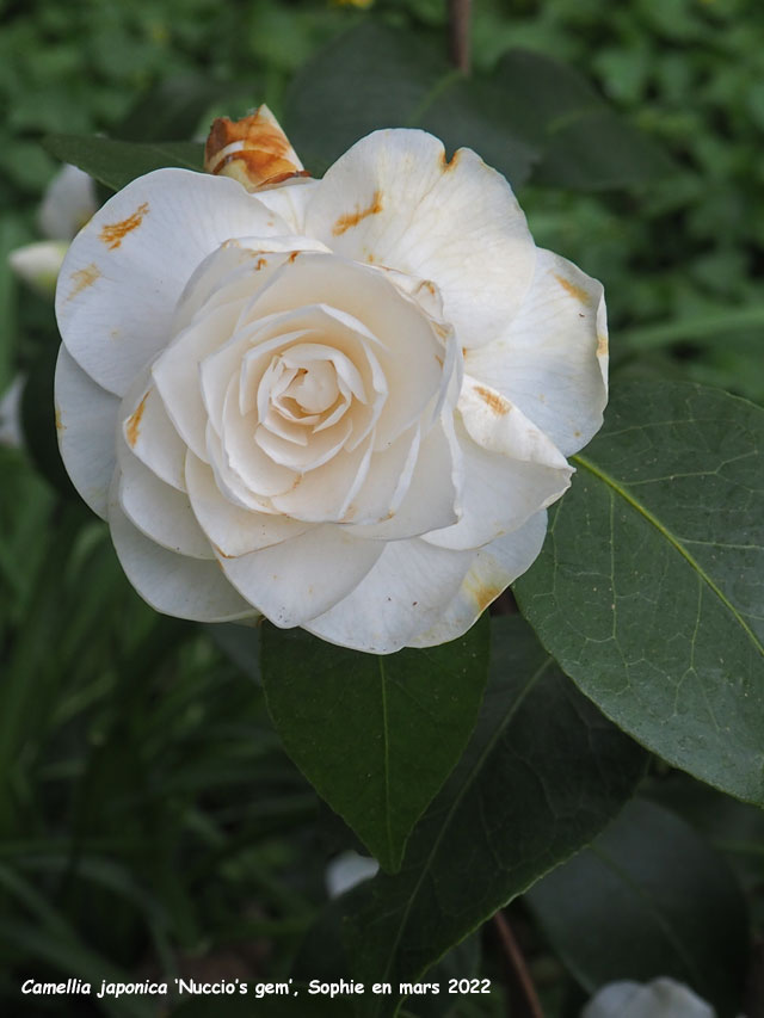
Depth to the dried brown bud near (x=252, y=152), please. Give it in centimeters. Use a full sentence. The dried brown bud near (x=252, y=152) has a depth from the camera of 26.5 centimetres.
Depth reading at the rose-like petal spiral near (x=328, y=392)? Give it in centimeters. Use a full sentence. The rose-like petal spiral near (x=328, y=392) sits 25.1 centimetres from the camera.
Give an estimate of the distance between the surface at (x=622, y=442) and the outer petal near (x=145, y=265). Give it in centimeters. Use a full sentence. The 3D distance between the surface at (x=622, y=442) and the outer petal near (x=145, y=265) comes to 9.2 centimetres.
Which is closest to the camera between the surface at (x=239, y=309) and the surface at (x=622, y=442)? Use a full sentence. Comparing the surface at (x=239, y=309) and the surface at (x=622, y=442), the smaller distance from the camera belongs to the surface at (x=239, y=309).
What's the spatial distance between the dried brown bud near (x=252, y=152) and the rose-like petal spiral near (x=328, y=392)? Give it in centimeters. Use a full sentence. Going straight from the dried brown bud near (x=252, y=152) to the rose-like petal spiral near (x=328, y=392) covers 4.3 centimetres.
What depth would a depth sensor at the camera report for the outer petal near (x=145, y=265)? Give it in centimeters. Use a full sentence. The outer petal near (x=145, y=265) has a depth from the camera of 25.1 centimetres.
